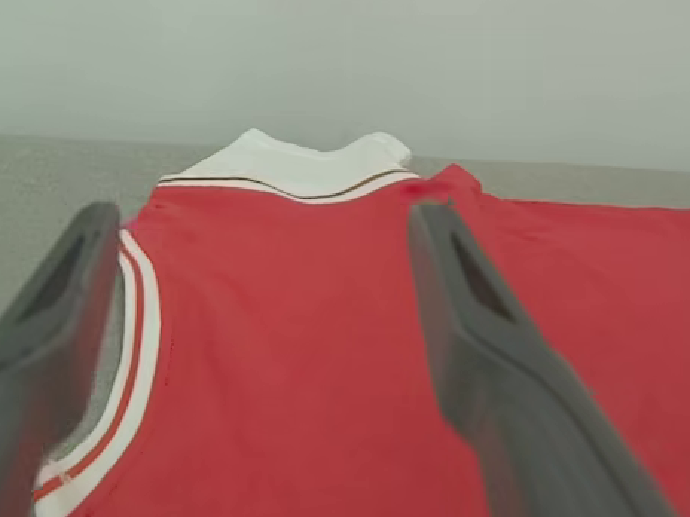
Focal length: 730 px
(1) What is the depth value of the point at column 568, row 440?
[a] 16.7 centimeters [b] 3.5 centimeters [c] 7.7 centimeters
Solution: [c]
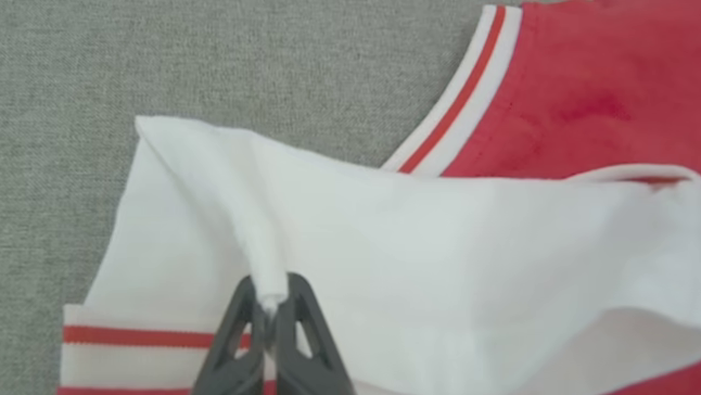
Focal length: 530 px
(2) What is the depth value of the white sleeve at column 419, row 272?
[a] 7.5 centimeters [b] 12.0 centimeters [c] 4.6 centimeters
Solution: [b]
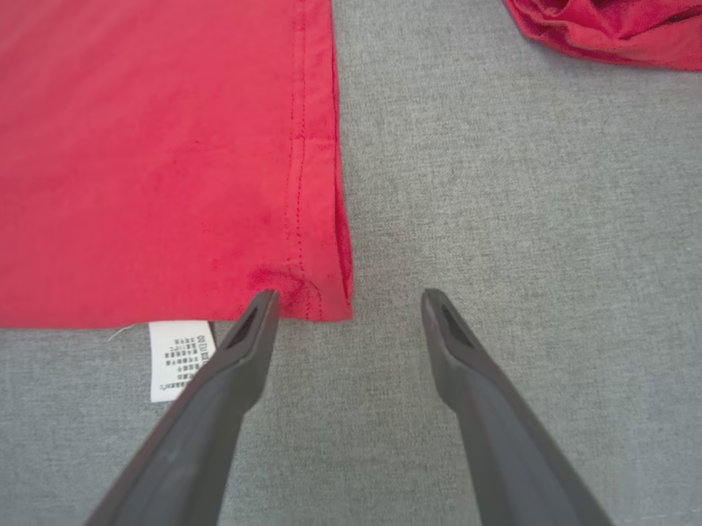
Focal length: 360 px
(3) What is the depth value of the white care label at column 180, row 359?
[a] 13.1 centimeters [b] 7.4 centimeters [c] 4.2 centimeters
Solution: [a]
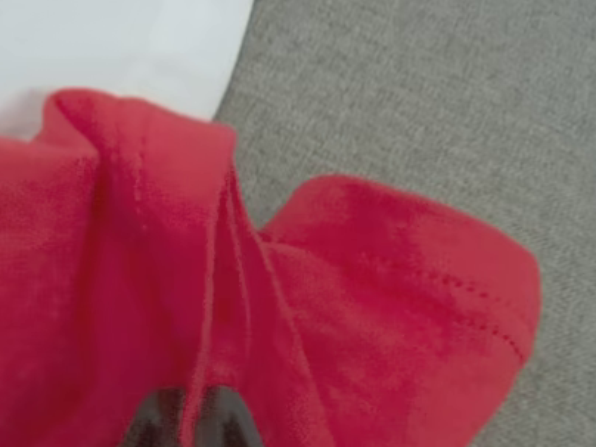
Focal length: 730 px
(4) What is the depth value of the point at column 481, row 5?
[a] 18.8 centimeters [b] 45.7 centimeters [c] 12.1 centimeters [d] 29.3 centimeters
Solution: [a]
